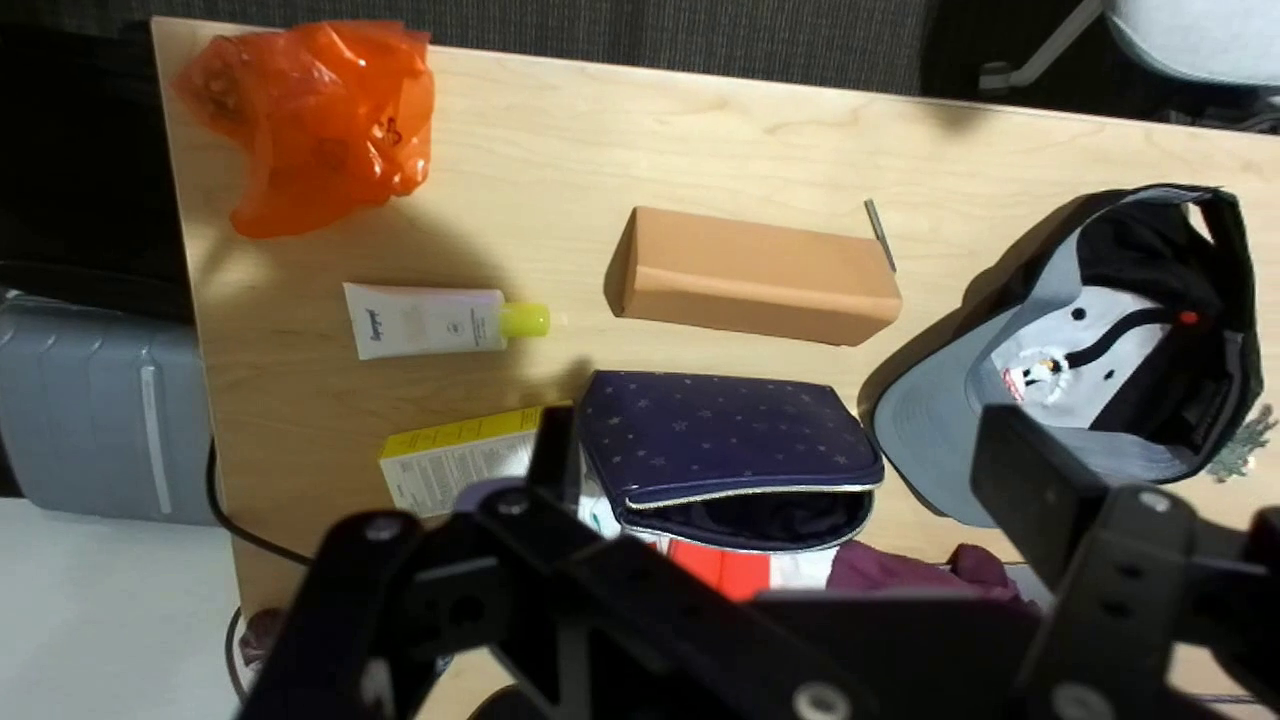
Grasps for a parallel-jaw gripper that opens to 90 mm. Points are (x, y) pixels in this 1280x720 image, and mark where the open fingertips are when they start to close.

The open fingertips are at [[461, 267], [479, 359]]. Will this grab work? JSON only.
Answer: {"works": true}

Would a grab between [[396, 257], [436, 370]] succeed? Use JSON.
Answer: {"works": true}

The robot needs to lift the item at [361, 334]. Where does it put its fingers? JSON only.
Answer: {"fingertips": [[446, 269], [454, 359]]}

